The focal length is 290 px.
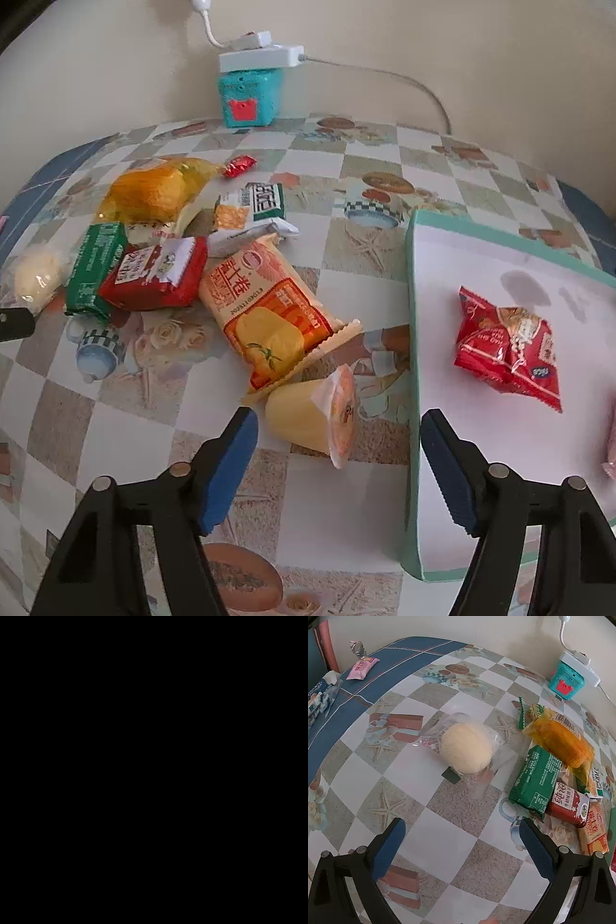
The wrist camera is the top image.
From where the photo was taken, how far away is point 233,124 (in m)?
0.36

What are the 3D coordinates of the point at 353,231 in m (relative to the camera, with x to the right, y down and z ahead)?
(0.036, -0.062, 0.230)

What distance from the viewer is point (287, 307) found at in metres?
0.14

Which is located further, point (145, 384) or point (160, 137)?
point (160, 137)

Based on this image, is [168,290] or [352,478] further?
[168,290]

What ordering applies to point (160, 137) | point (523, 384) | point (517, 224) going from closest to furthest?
point (523, 384)
point (517, 224)
point (160, 137)

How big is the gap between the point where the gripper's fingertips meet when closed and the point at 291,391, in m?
0.02

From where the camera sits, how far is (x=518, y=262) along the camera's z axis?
210mm

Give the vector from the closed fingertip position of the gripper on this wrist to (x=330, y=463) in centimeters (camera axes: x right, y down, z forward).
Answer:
(-0.3, 3.2, 0.9)

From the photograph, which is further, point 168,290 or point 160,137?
point 160,137

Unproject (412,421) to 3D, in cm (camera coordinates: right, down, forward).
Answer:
(5.4, 5.8, 13.5)

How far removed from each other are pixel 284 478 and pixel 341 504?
0.03 m

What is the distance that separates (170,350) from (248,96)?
35.4 centimetres

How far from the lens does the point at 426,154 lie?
324mm

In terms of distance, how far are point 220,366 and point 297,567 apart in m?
0.12

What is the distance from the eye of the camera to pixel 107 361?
16.4 centimetres

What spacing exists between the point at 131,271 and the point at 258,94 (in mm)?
309

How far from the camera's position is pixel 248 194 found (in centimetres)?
21.7

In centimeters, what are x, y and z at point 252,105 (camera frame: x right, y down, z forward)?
(-8.5, -28.7, 33.4)

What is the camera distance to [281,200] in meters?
0.21

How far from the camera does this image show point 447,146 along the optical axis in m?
0.34

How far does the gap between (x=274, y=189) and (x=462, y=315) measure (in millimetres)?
169

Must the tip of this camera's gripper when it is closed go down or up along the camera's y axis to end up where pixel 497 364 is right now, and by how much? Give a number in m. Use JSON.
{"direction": "up", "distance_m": 0.021}

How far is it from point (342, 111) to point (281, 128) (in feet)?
0.36

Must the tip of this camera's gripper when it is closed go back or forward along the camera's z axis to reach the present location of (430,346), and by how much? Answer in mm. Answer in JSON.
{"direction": "forward", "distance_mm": 45}

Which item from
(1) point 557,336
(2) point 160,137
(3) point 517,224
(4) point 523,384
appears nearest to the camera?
(4) point 523,384

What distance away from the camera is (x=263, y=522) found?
0.381 ft
